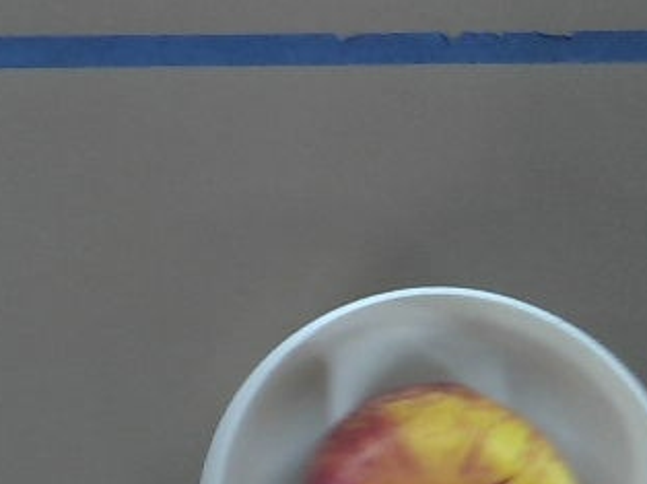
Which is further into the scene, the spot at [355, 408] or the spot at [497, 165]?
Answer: spot at [497, 165]
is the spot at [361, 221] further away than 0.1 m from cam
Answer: yes
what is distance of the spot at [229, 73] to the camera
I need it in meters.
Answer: 0.330
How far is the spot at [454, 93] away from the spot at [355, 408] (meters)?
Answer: 0.117
